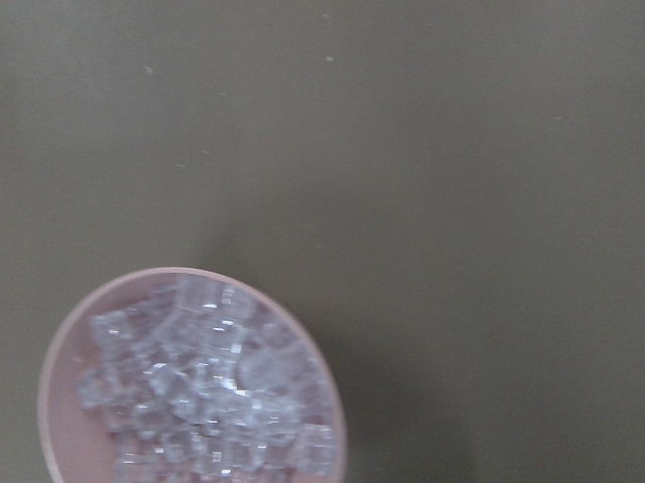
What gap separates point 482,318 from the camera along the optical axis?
0.357m

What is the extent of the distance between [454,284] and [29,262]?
0.370 m

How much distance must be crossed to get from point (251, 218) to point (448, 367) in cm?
19.6

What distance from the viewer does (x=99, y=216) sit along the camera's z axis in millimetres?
409

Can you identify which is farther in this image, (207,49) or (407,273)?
(207,49)

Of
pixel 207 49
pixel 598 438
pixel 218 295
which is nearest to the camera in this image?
pixel 218 295

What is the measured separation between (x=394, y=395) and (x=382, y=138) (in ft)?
0.666

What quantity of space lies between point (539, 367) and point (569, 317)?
0.143 feet

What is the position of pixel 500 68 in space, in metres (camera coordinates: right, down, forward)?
(0.134, -0.133, 0.355)

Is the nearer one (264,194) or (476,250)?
(476,250)

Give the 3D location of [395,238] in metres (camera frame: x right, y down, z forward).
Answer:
(0.057, -0.004, 0.368)

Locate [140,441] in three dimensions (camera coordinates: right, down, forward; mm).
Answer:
(-136, 147, 348)

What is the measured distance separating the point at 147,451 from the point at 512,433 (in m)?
0.273

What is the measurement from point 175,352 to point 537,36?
35.4 centimetres

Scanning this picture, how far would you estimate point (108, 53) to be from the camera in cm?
40.8

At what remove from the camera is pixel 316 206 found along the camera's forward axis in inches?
14.89

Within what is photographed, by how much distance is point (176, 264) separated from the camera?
1.304 ft

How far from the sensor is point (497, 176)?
1.166 ft

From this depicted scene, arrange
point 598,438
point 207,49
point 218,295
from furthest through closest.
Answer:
1. point 207,49
2. point 598,438
3. point 218,295

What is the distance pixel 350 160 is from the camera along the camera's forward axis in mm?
374

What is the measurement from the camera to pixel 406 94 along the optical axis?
0.367m

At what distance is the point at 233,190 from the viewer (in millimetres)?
390

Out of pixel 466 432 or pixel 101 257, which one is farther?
pixel 101 257
